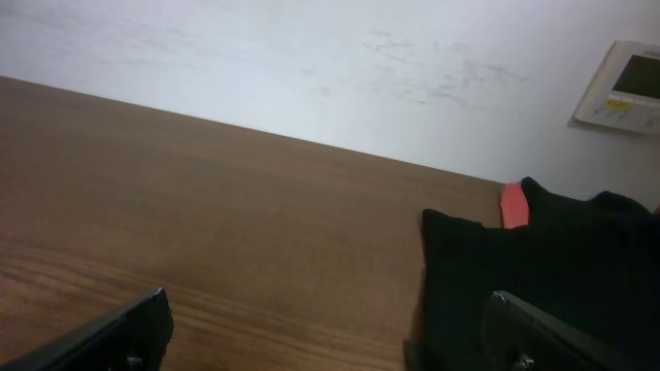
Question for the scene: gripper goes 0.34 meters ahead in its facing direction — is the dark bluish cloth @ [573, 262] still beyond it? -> no
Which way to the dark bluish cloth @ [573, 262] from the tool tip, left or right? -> right
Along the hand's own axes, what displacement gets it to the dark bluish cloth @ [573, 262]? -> 0.302 meters right; 0.186 meters down; 0.262 meters forward
